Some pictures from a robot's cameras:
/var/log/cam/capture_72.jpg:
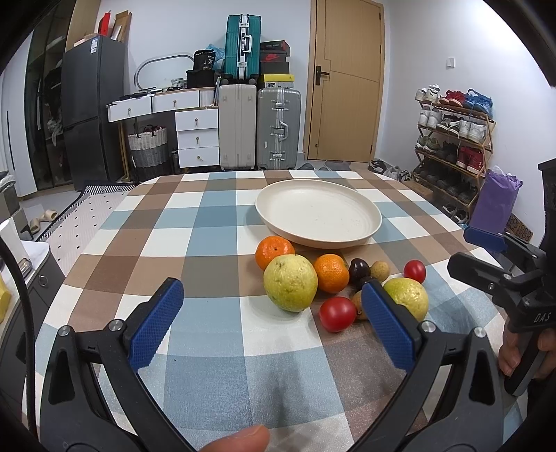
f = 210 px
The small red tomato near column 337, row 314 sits 17.5 cm from the camera.
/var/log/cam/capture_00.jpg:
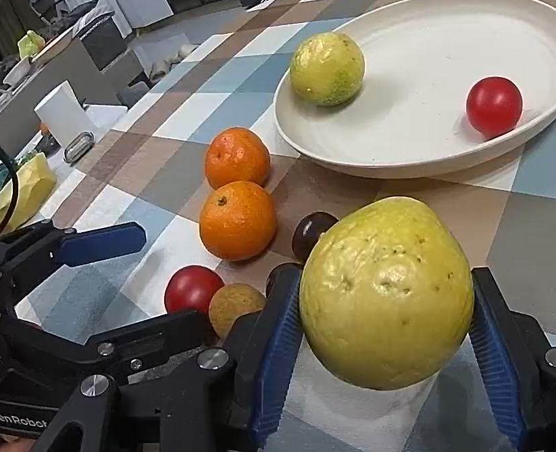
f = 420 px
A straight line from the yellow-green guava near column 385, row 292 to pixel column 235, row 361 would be 3.7 cm long.
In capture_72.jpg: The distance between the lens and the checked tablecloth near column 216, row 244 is 30.7 cm.
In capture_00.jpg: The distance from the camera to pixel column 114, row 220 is 34.0 cm.
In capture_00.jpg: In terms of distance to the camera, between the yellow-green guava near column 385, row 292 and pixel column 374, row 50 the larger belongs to pixel column 374, row 50.
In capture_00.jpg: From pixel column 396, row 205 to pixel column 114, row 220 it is 29.0 cm.
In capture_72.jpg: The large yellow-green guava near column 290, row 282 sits 18.8 cm from the camera.
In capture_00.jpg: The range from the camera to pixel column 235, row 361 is 8.5 cm.
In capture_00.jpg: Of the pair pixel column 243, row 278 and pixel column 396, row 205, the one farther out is pixel column 243, row 278.
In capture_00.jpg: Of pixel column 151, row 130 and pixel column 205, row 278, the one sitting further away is pixel column 151, row 130.
